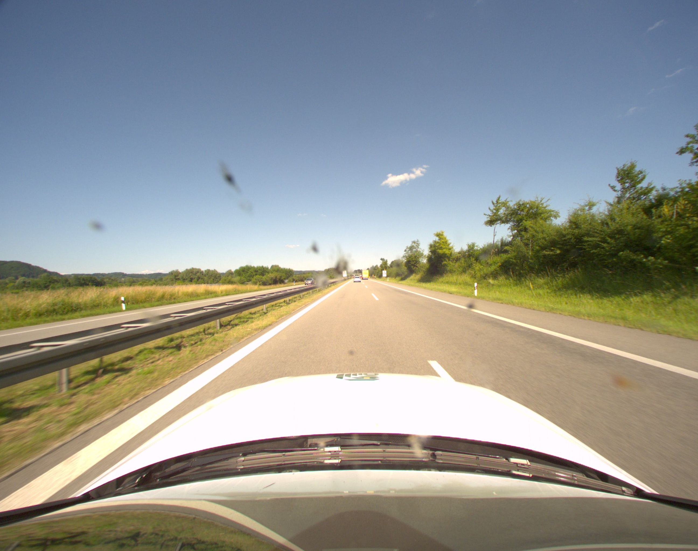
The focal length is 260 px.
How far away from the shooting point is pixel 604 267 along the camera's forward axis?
12942 mm

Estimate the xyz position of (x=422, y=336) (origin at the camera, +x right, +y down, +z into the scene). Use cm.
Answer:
(168, 151, 635)

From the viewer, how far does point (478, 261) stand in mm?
27986

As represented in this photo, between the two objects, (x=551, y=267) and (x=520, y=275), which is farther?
(x=520, y=275)

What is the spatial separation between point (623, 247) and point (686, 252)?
2274 mm

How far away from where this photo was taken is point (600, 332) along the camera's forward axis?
647 cm

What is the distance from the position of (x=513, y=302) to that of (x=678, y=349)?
8.21 m

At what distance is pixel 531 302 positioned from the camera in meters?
12.4

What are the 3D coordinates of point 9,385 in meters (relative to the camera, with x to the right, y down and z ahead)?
(-3.65, 1.17, 2.77)

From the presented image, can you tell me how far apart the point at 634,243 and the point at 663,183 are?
6.02 metres

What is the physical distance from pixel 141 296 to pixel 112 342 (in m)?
25.1

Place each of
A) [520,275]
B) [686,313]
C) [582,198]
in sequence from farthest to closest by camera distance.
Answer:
[520,275], [582,198], [686,313]

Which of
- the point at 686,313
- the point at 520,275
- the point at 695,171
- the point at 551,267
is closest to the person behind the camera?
the point at 686,313

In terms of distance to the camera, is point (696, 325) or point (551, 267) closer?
point (696, 325)

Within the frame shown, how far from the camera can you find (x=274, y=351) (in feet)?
17.6

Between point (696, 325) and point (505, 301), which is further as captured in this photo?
point (505, 301)

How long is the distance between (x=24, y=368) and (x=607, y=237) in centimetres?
1799

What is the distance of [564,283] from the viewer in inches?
564

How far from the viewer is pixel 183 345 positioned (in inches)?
229

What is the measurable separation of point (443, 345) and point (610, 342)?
11.7 ft

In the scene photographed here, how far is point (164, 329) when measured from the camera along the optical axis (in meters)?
5.12

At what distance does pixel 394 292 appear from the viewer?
2245cm

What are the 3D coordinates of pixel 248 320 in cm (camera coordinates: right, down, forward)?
(-362, 160, 900)
